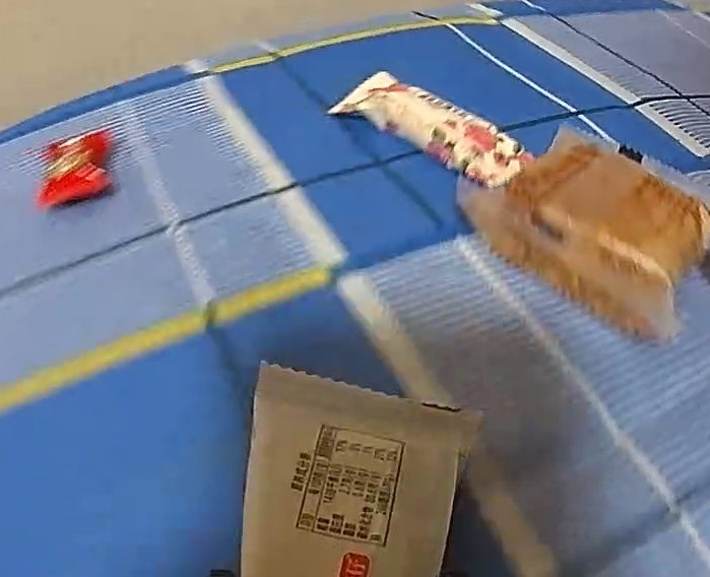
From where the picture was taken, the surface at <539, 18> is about 39.1 cm away.
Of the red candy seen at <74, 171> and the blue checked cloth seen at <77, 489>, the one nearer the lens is the blue checked cloth.
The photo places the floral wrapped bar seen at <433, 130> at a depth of 26.0 cm.
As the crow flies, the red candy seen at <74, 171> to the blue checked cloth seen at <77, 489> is 15.7 cm.
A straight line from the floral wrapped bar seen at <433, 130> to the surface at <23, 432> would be 19.5 cm long.
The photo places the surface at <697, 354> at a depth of 19.1 cm.
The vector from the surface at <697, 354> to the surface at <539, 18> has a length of 28.8 cm.
